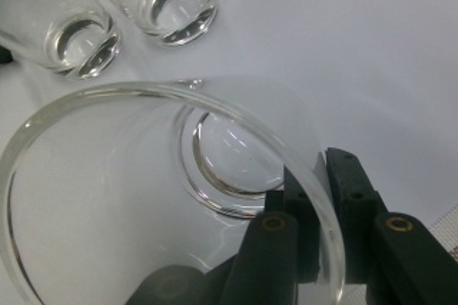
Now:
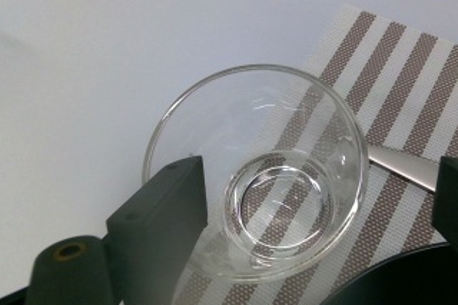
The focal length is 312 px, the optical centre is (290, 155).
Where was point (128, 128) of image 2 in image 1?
[390, 85]
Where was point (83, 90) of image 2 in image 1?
[347, 31]
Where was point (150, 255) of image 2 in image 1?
on the gripper
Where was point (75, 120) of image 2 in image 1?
[335, 60]
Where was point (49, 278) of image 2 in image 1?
on the gripper
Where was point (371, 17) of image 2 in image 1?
out of view
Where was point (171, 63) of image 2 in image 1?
[447, 29]
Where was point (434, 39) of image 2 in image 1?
out of view
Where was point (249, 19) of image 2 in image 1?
out of view
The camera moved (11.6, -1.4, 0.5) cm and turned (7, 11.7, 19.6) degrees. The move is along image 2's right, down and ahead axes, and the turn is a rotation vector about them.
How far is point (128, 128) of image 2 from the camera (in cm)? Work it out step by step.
Same point in image 1: (390, 85)
Lens distortion: small
Without the rotation = (390, 85) rotated by (-7, -11.7, -19.6) degrees = (302, 108)
Parallax in x = 302 - 128 = 174 px
Pixels from centre = 302 - 290 = 12 px
Depth = (focal length * move right - pixels from centre * move ahead) / parallax = (312 * 11.6 - 12 * 0.5) / 174 = (3619.2 - 6) / 174 = 3613.2 / 174 = 20.8 cm
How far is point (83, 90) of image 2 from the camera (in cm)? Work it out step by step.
Same point in image 1: (347, 31)
Lens distortion: small
Without the rotation = (347, 31) rotated by (-7, -11.7, -19.6) degrees = (246, 72)
Parallax in x = 246 - 83 = 163 px
Pixels from centre = 246 - 290 = -44 px
Depth = (focal length * move right - pixels from centre * move ahead) / parallax = (312 * 11.6 - (-44) * 0.5) / 163 = (3619.2 - (-22)) / 163 = 3641.2 / 163 = 22.3 cm
